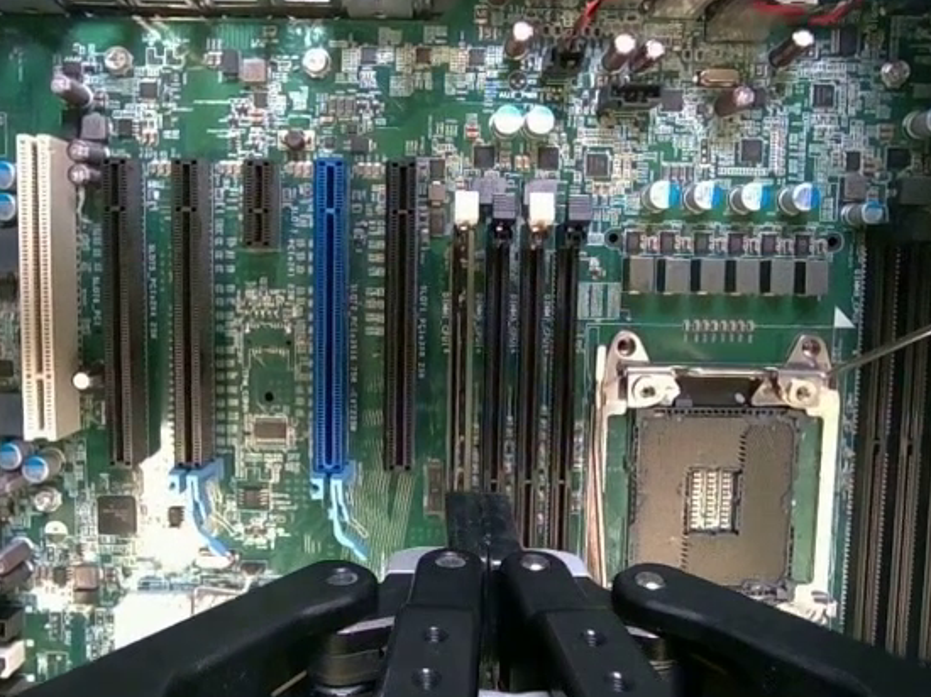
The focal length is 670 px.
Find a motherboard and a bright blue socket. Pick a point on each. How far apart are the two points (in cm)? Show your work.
Motherboard: pixel (275, 403), depth ≈ 20.0 cm
Bright blue socket: pixel (329, 317), depth ≈ 19.2 cm
Gap in the image plane ≈ 3.1 cm
Depth gap = 20.0 - 19.2 = 0.8 cm
Straight-line distance = sqrt(gap in the image plane^2 + depth gap^2) = sqrt(3.1^2 + 0.8^2) = 3.2 cm
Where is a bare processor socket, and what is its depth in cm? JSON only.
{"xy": [713, 479], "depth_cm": 20.1}
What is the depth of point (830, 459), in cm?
20.2
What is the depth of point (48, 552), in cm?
20.2
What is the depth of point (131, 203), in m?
0.188
